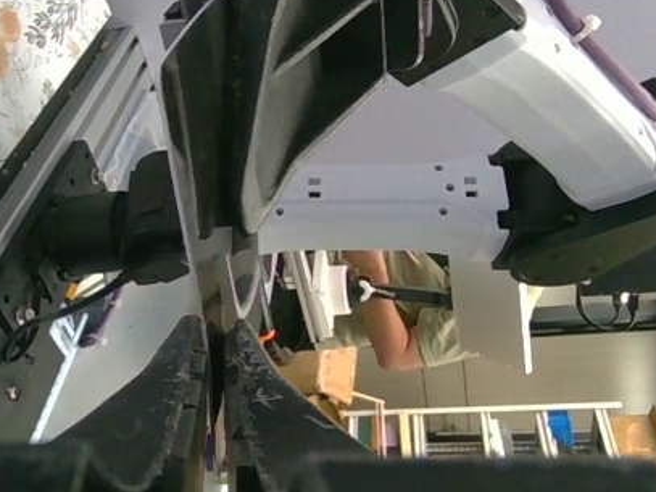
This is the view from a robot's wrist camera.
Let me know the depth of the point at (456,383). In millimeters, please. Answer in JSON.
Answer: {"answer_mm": 4860}
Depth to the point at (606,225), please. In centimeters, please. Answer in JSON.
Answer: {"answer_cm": 45.2}
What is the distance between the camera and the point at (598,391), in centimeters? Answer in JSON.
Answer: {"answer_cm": 474.4}
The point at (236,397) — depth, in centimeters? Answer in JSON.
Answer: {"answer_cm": 9.7}
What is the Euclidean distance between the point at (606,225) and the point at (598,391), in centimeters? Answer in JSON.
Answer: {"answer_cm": 465.8}
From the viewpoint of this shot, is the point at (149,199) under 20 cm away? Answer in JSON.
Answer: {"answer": false}
